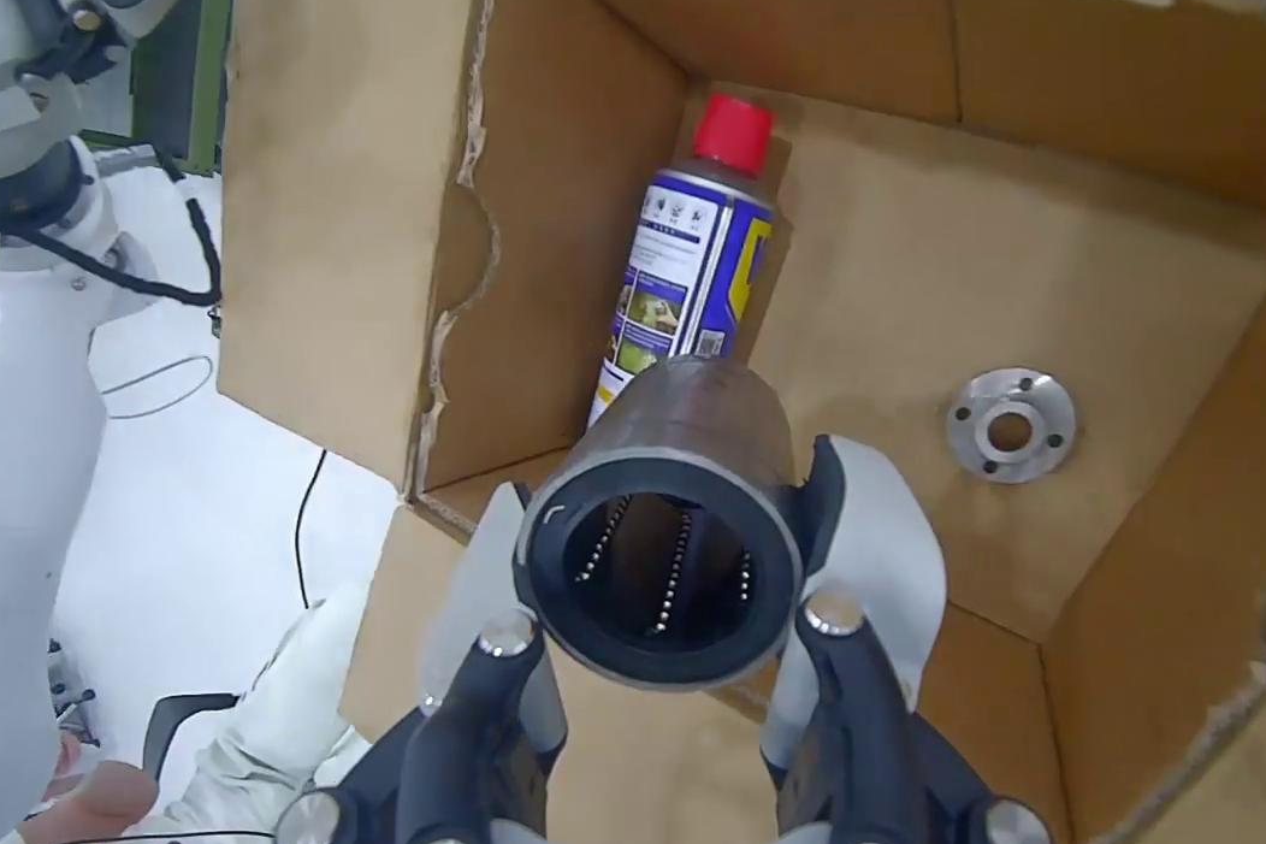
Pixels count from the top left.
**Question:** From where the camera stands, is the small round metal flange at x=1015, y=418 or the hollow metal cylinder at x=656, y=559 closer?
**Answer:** The hollow metal cylinder, it seems.

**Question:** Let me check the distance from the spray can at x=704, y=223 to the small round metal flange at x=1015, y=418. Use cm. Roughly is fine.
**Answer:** Around 18 centimeters, point to point.

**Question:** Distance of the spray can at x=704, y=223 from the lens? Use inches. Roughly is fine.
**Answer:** About 11 inches from the camera.

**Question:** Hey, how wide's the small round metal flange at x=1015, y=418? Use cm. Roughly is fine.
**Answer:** Best guess: 6 centimeters.

